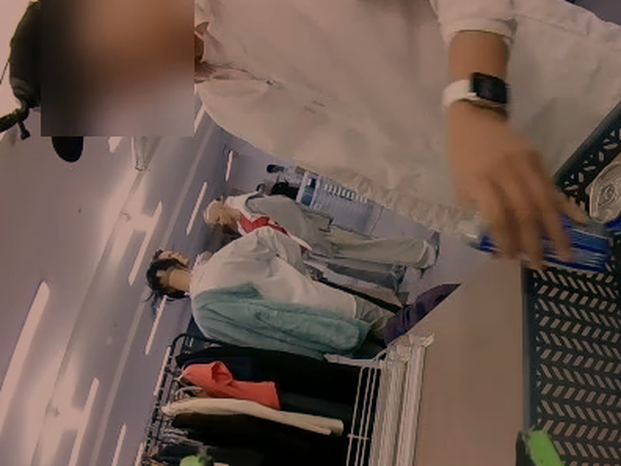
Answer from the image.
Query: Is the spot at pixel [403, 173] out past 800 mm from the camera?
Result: no
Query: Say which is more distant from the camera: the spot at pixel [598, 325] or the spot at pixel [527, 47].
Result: the spot at pixel [527, 47]
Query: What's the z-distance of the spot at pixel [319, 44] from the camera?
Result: 593 mm
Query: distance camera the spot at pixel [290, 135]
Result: 671 mm
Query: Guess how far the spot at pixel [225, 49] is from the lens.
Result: 624 mm
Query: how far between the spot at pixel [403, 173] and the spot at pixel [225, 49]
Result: 254 mm
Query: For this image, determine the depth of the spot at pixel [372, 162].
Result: 673 mm
